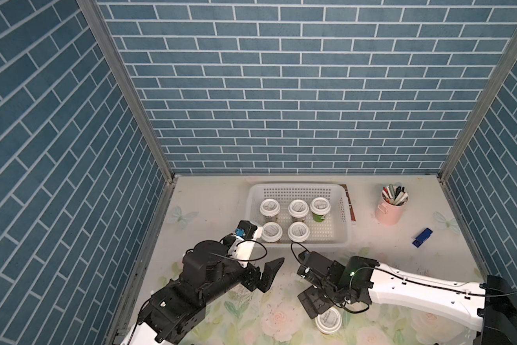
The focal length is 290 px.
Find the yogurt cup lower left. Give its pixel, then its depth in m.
(270, 208), 1.023 m
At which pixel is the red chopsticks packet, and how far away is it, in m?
(353, 213), 1.094 m
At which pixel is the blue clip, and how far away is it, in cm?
(426, 232), 103.0 cm
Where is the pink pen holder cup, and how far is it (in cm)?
(389, 212), 101.4 cm
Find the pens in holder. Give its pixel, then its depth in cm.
(398, 196), 102.6 cm
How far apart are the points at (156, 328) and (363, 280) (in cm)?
36.0
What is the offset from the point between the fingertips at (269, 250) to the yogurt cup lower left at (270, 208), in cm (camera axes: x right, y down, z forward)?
-2.8, -9.0, 33.0
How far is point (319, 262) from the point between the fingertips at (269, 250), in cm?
14.3
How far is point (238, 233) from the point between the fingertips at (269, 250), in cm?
14.8
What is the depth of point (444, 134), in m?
1.120
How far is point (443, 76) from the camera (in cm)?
94.2
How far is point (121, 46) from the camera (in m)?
0.863
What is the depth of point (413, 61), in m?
0.904
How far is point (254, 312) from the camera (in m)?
0.868
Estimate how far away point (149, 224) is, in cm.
112.6
